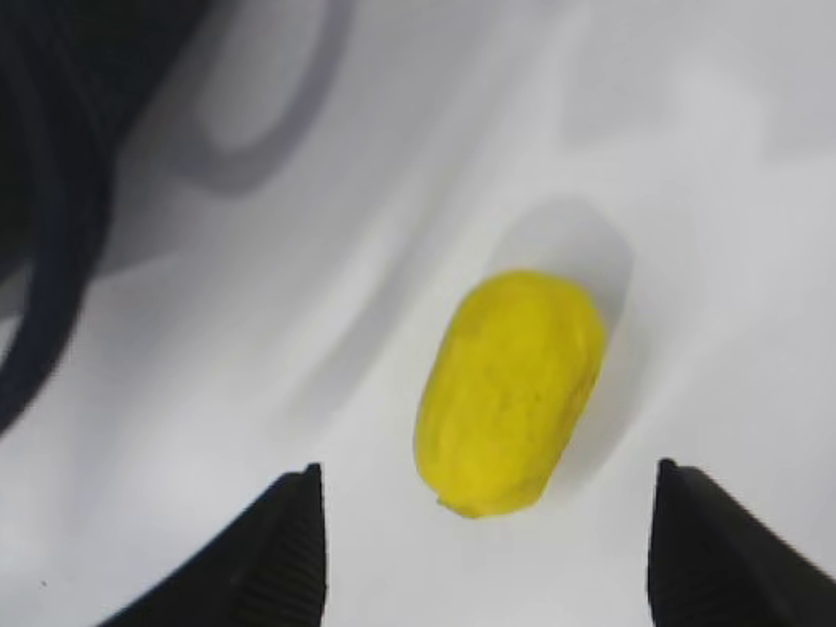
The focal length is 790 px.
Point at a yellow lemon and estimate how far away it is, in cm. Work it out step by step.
Pixel: (516, 365)
Endpoints: (454, 511), (554, 277)
Apparent size = sqrt((554 - 454)^2 + (511 - 277)^2) = 254 px
Physical size: about 6.4 cm
Depth = focal length * physical size / apparent size = 790 * 6.4 / 254 = 19.9 cm
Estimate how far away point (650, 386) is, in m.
0.24
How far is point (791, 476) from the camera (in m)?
0.23
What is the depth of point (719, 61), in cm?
23.7
